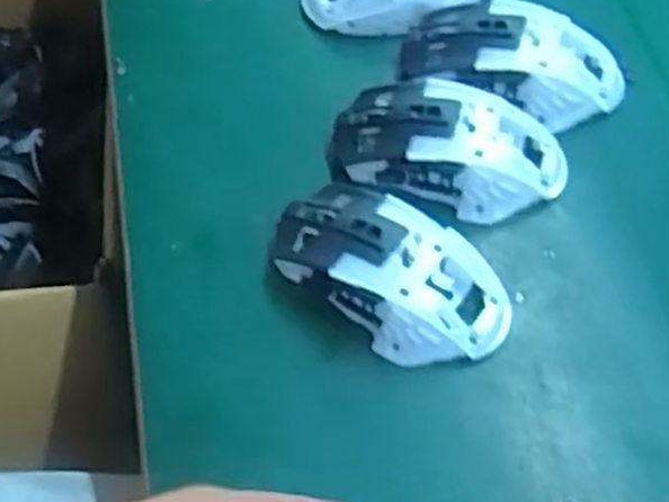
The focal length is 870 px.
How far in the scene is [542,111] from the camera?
1.545 ft

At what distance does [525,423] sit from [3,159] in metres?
0.476

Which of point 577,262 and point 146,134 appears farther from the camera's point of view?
point 146,134

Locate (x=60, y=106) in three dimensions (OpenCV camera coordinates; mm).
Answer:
(-221, -115, 691)

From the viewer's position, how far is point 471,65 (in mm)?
463

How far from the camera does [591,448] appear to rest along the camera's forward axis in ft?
1.267

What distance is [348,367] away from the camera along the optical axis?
1.356 feet

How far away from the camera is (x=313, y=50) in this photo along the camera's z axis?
0.516 metres

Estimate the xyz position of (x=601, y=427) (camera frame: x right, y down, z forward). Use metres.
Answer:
(0.118, 0.079, 0.392)

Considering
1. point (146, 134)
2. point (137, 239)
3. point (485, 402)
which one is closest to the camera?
point (485, 402)

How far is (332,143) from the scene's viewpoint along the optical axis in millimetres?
464

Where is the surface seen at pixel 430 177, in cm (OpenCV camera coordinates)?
(4.8, -3.6, 44.8)

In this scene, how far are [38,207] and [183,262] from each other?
29.2cm

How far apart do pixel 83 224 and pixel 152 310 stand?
0.283 meters

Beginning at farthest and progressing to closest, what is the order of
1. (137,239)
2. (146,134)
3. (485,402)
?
(146,134) > (137,239) > (485,402)

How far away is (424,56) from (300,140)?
8.0 cm

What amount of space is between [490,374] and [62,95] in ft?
1.473

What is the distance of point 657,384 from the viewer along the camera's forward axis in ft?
1.324

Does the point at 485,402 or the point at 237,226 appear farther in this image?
the point at 237,226

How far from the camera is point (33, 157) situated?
686 mm

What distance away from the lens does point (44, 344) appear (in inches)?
21.93

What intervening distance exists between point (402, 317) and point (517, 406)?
0.066 metres
